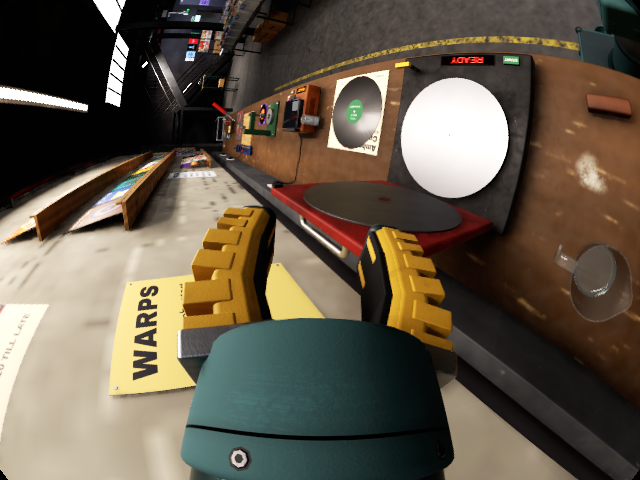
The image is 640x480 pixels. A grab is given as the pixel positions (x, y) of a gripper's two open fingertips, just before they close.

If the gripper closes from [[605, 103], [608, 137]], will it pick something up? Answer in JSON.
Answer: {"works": false, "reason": "finger_hits_object"}

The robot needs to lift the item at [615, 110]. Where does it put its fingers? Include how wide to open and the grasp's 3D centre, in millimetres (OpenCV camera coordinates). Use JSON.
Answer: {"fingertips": [[604, 91], [610, 125]], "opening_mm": 72, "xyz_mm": [554, -254, 146]}

